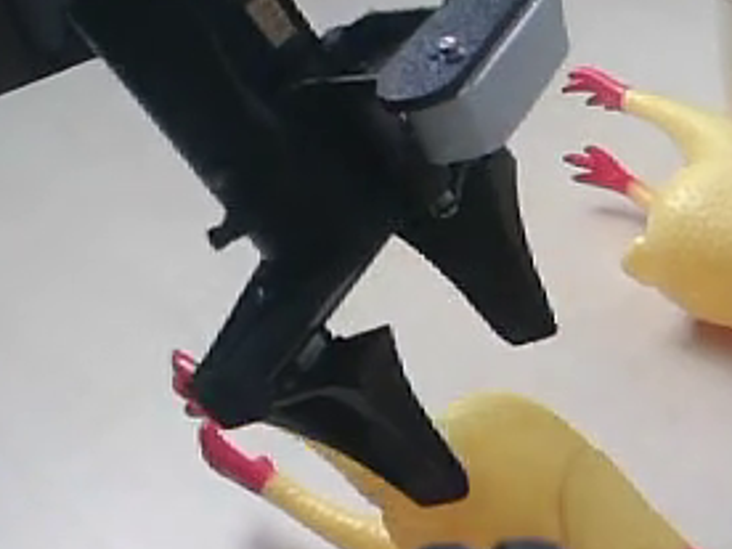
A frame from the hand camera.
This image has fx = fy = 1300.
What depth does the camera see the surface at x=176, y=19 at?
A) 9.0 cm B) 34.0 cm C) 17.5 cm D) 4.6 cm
B
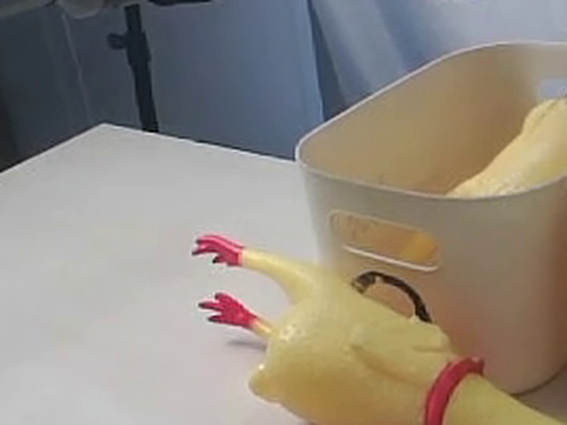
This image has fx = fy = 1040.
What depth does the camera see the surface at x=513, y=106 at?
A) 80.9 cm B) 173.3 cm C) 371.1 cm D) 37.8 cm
A
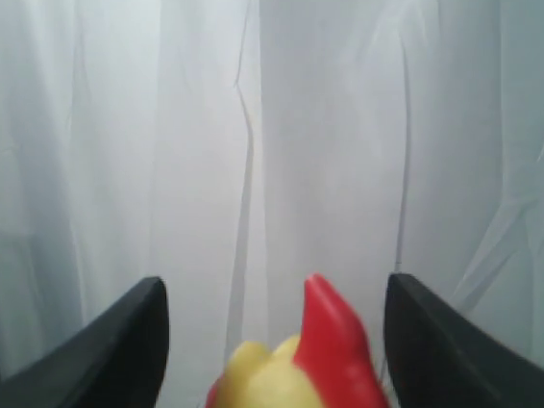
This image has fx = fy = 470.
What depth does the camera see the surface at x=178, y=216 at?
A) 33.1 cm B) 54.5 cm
B
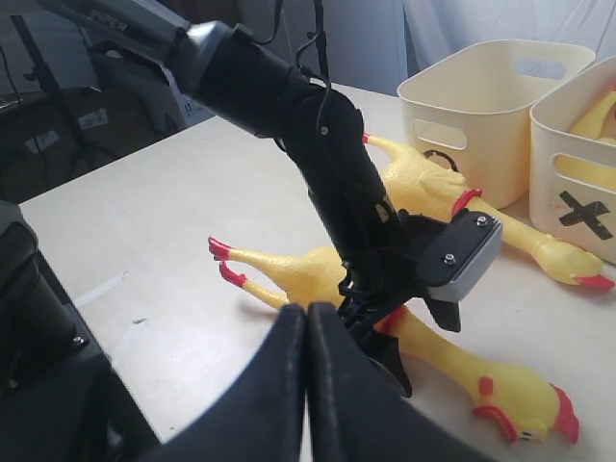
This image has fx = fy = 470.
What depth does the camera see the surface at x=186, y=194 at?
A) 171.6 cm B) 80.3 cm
B
